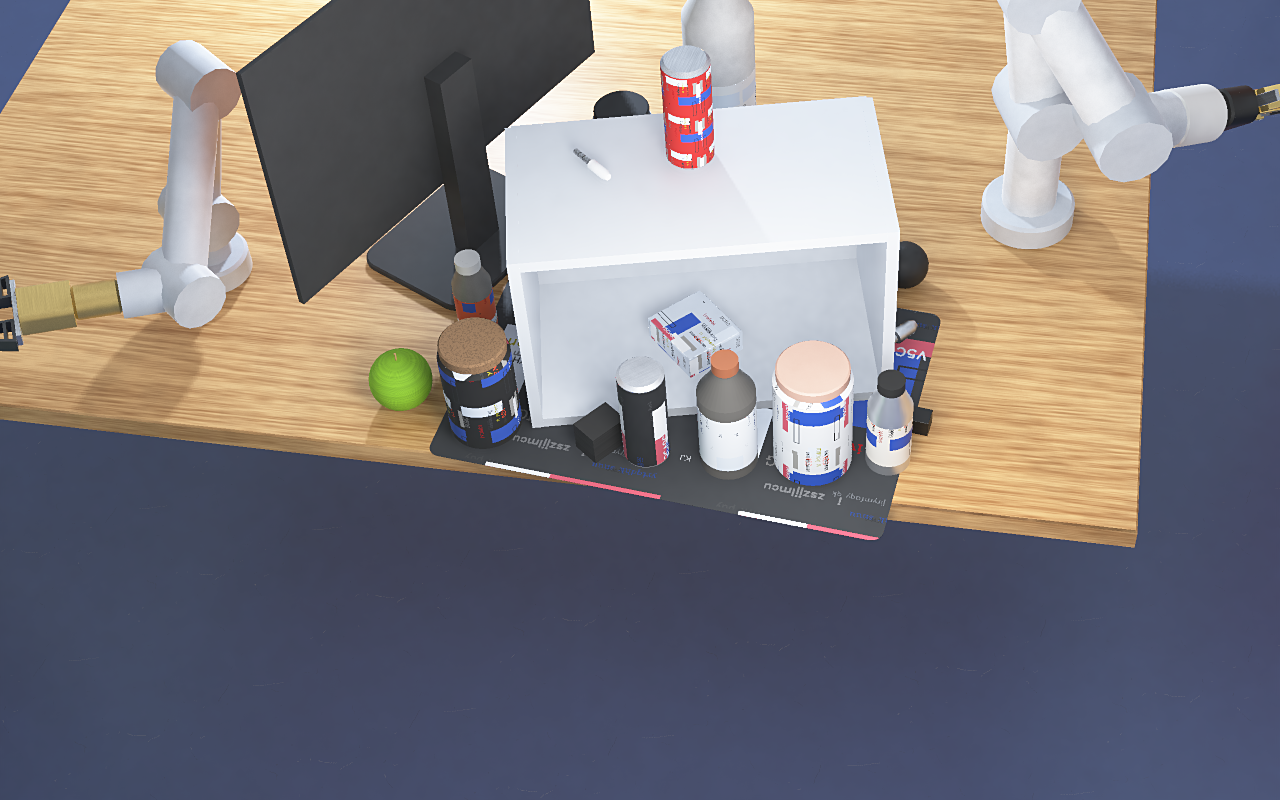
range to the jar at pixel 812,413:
2.07 m.
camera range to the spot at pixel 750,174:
2.12 m.
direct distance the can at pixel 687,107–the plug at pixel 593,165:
0.13 m.
